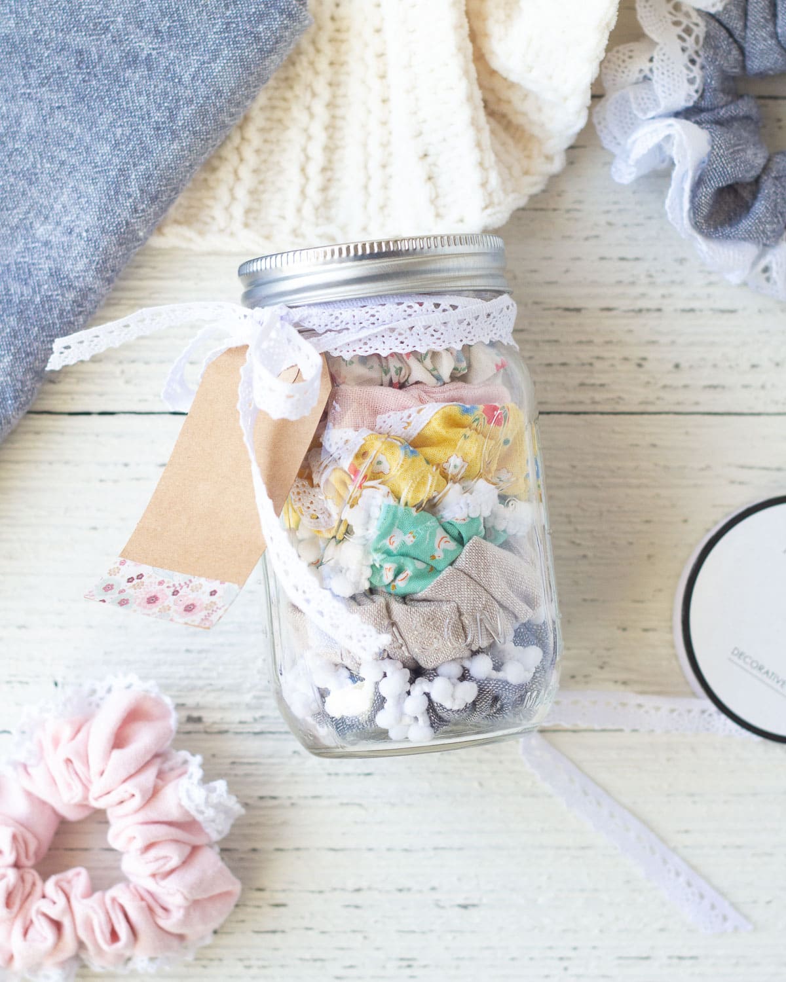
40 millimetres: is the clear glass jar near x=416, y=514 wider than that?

yes

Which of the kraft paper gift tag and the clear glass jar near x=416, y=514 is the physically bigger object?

clear glass jar

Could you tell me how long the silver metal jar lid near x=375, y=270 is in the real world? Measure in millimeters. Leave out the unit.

68

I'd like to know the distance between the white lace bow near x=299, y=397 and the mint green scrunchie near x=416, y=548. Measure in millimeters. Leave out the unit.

49

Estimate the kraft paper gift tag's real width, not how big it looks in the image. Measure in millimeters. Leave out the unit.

32

